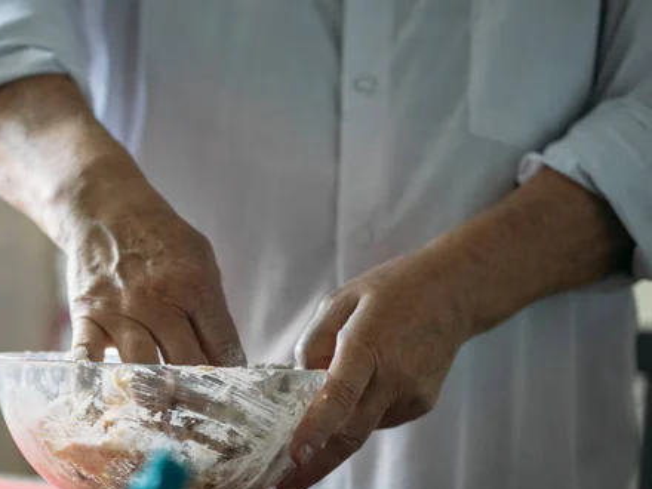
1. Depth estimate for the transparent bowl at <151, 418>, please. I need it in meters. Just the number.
1.133
